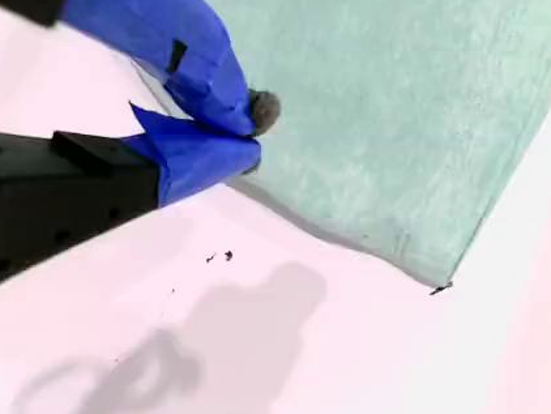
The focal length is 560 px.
How far do you reckon the tshirt located at x=406, y=59 is from the spot at x=522, y=294?
8.2 centimeters.
How far do you reckon the spot at x=487, y=68 is from the spot at x=336, y=320?
9.4 centimeters.
How far do you reckon the spot at x=513, y=362 is from the spot at x=400, y=71?
9.6 centimeters.
How far do you reckon the spot at x=417, y=45 is from the spot at x=132, y=230?
11.8 centimeters.
